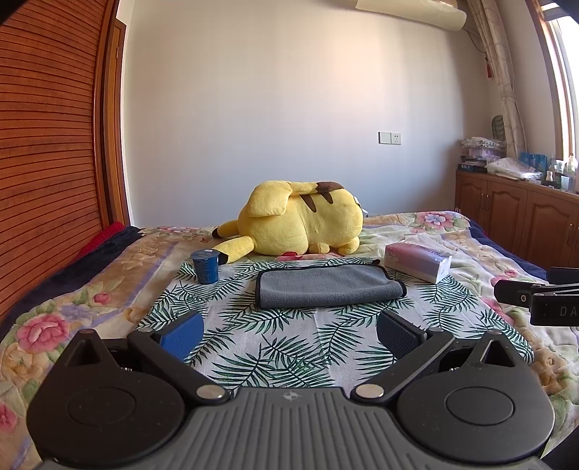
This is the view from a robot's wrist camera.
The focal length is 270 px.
**Question:** Distance from point column 225, row 218 to point column 424, row 54? Measure in cm. Roughly is fine.
**Answer:** A string stretched from point column 424, row 54 to point column 225, row 218 would measure 191 cm.

**Question:** point column 313, row 129 vs point column 92, row 123, which is further away
**Answer:** Out of point column 313, row 129 and point column 92, row 123, the one further from the camera is point column 313, row 129.

**Question:** Estimate depth: point column 515, row 260. Measure in cm. Roughly is fine.
**Answer:** The distance between the lens and point column 515, row 260 is 65 cm.

